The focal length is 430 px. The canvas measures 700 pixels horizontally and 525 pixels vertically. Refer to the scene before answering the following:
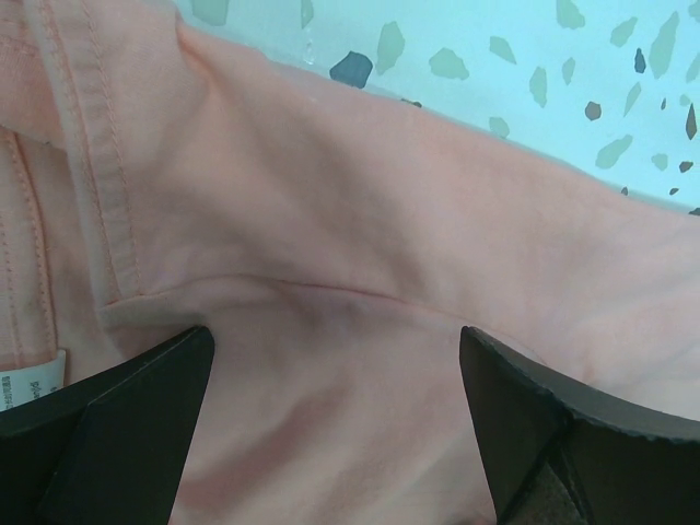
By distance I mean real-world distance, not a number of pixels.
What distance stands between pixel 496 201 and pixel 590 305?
0.09 metres

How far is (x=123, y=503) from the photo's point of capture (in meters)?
0.09

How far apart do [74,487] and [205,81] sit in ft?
0.35

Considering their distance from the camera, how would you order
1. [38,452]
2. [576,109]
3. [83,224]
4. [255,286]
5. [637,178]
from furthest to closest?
[637,178], [576,109], [255,286], [83,224], [38,452]

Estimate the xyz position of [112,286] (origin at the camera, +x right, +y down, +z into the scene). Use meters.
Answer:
(-0.074, 0.006, 0.127)

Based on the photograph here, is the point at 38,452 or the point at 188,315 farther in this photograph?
the point at 188,315

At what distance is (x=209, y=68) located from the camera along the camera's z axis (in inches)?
4.87

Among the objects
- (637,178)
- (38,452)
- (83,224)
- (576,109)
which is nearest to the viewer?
(38,452)

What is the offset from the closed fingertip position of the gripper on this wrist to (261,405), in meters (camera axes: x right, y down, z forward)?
(-0.027, 0.028, 0.010)

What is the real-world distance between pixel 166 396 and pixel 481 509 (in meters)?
0.18

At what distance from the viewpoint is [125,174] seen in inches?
4.70

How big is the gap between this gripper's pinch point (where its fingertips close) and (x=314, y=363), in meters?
0.02

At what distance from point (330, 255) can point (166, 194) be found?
5.8 cm

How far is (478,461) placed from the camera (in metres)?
0.21

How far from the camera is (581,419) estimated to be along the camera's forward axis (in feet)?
0.24

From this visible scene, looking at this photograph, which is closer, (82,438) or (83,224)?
(82,438)

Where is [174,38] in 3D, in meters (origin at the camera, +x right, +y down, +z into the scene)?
(-0.051, -0.063, 0.117)

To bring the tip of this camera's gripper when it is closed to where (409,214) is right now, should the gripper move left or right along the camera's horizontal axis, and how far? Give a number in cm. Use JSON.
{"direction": "right", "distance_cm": 2.8}

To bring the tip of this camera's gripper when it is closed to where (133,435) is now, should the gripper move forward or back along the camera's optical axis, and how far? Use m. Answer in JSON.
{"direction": "back", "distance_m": 0.053}

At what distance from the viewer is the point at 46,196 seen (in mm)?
120

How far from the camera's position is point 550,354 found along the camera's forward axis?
0.701ft

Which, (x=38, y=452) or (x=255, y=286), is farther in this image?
(x=255, y=286)

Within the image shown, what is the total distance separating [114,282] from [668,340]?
28.0cm

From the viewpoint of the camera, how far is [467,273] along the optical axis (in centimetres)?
17.8

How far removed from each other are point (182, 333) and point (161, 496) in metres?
0.05

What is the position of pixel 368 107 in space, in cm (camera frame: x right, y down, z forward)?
(0.4, -5.4, 14.6)

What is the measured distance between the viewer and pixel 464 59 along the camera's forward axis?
0.16 metres
